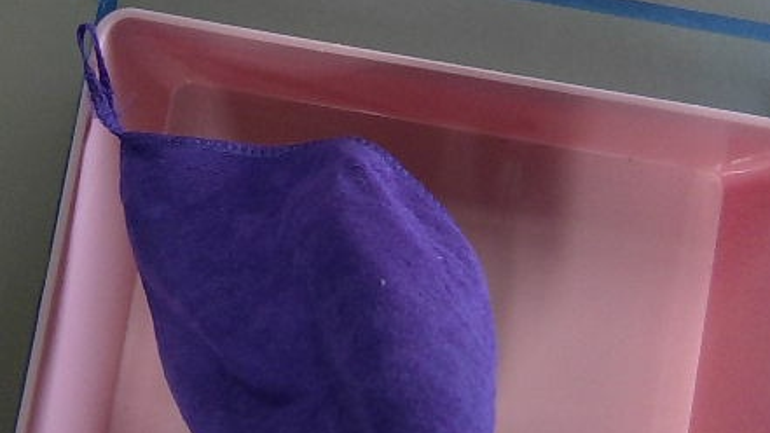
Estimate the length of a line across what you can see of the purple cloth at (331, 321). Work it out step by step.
Physical size ≈ 12.6 cm
Edges: (168, 381), (481, 268)
Apparent size = √((481 − 168)² + (381 − 268)²) = 333 px
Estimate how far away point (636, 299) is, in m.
0.437
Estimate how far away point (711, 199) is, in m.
0.442
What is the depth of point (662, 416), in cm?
43.5
